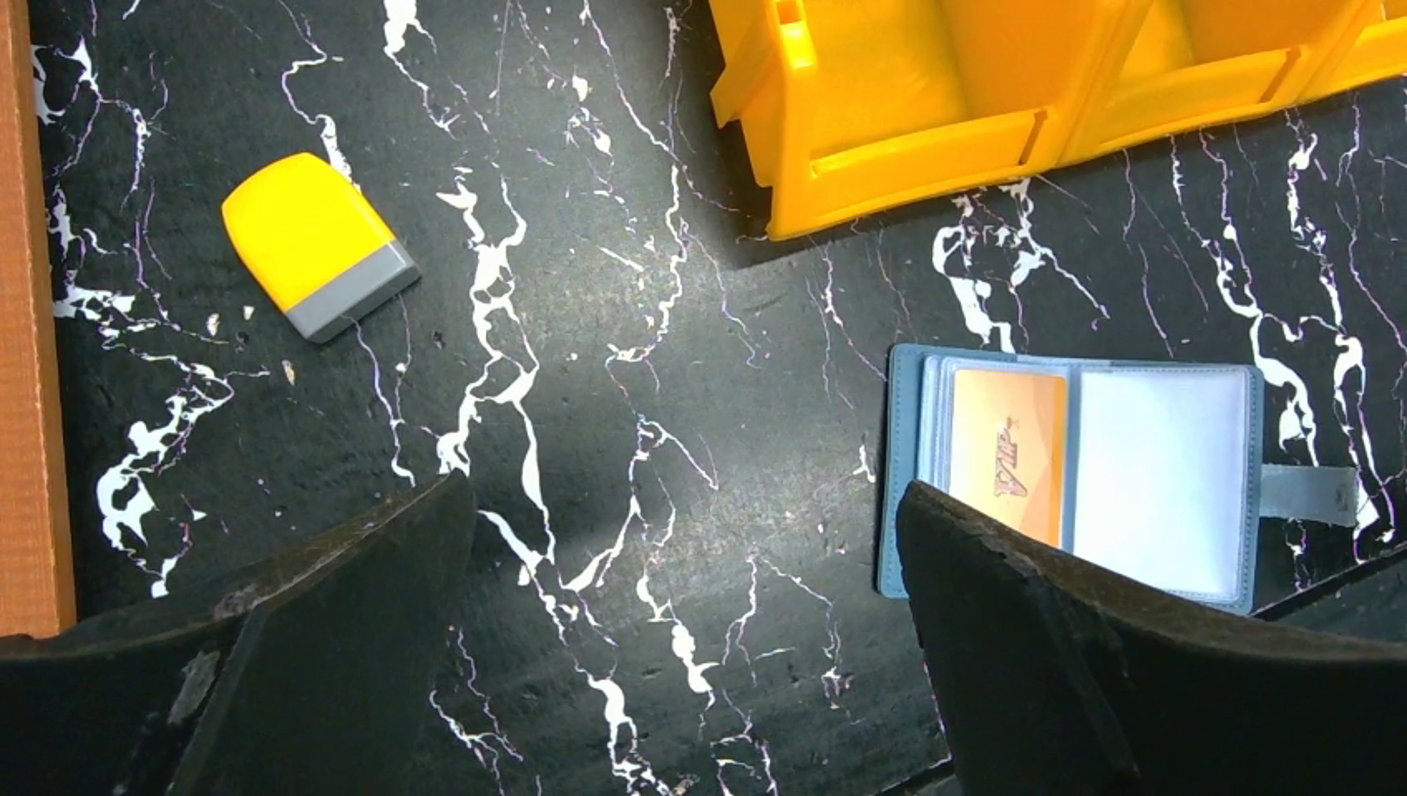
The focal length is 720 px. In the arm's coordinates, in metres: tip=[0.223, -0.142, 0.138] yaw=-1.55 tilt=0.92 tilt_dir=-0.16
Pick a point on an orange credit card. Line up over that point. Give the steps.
Orange credit card: pixel (1009, 405)
Spot straight below the gripper: (609, 460)
Error right in the image ~ 0.161 m
Error up in the image ~ 0.022 m
Image right, in the arm's axes = (cos(yaw), sin(yaw)) = (cos(-1.55), sin(-1.55)) = (0.021, -1.000)
Image up, in the arm's axes = (-sin(yaw), cos(yaw)) = (1.000, 0.021)
Move = error right * image right + error up * image up = 0.161 * (0.021, -1.000) + 0.022 * (1.000, 0.021) = (0.025, -0.161) m
Goal = tip + move = (0.223, -0.142) + (0.025, -0.161) = (0.248, -0.303) m
Distance to move = sqrt(0.025**2 + (-0.161)**2) = 0.163 m
Lined up already (within 0.02 m)? 0.163 >= 0.02, so no
